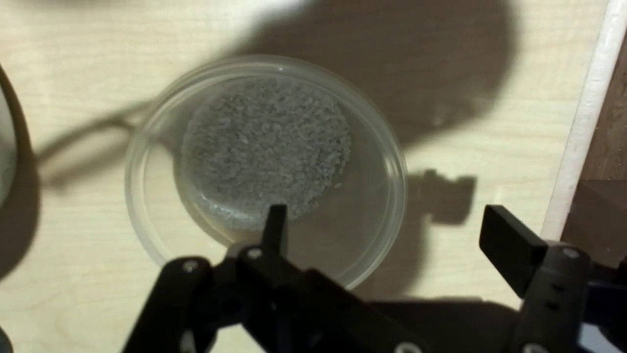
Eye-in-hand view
A string stretched from pixel column 231, row 118 to pixel column 328, row 54 would measure 0.072 m.
Of pixel column 30, row 88 and pixel column 147, row 276, the one nearer the lens is pixel column 30, row 88.
Of pixel column 231, row 118 and pixel column 523, row 333, the one farther from the camera is pixel column 231, row 118.
The distance from the camera to pixel column 217, row 171 is 0.239 m.
